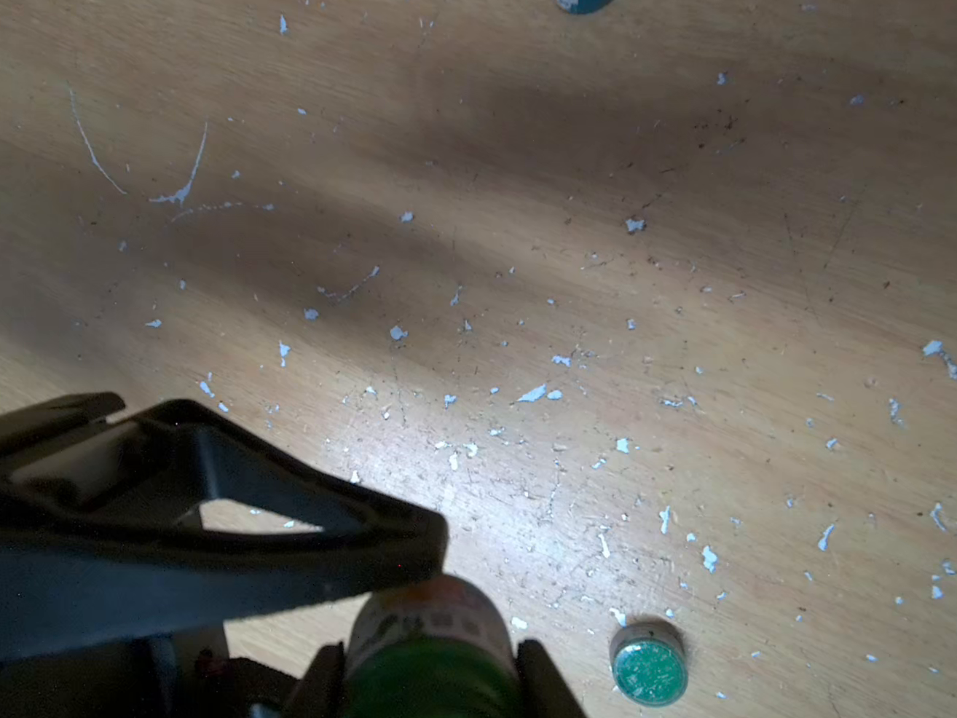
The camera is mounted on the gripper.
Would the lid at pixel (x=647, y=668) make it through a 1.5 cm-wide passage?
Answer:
no
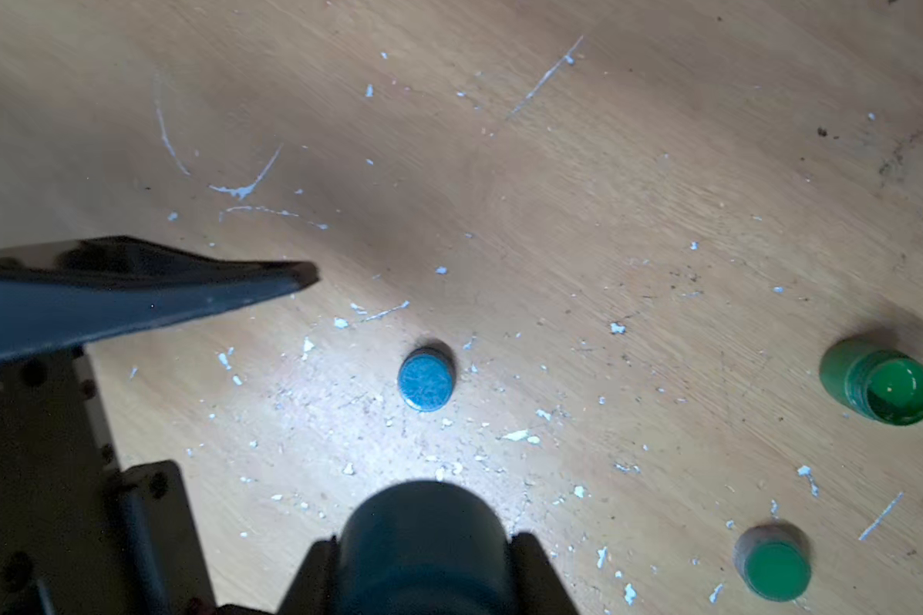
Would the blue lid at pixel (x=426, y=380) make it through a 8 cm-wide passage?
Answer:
yes
